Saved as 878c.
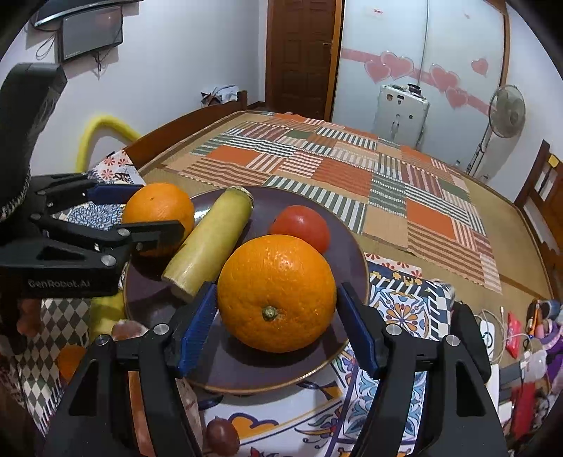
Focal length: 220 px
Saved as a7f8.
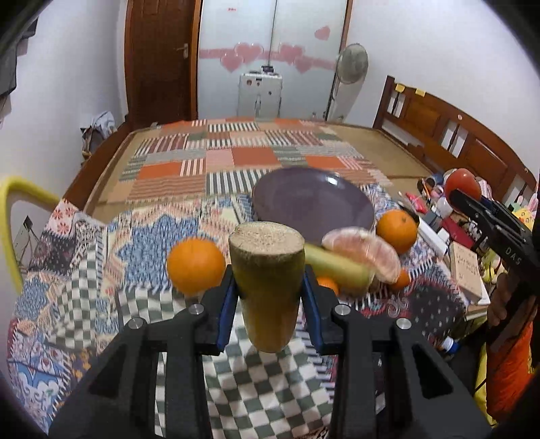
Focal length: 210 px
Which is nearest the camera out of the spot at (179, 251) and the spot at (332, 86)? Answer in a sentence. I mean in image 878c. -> The spot at (179, 251) is the nearer one.
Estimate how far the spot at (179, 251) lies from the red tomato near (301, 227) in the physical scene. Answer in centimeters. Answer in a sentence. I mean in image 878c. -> I get 8.8 cm.
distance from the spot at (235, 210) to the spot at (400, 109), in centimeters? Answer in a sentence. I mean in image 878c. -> That's roughly 153.4 cm.
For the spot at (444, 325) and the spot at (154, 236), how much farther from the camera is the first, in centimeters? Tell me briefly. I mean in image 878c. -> Around 2.3 cm deeper.
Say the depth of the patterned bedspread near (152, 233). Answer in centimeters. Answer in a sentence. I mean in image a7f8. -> The camera is 26.6 cm from the patterned bedspread near (152, 233).
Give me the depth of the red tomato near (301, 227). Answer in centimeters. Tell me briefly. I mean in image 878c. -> Around 14.8 cm.
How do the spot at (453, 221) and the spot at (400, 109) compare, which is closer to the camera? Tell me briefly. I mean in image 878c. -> The spot at (453, 221), I think.
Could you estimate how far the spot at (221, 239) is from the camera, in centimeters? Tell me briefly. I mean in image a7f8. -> Maybe 27.0 cm.
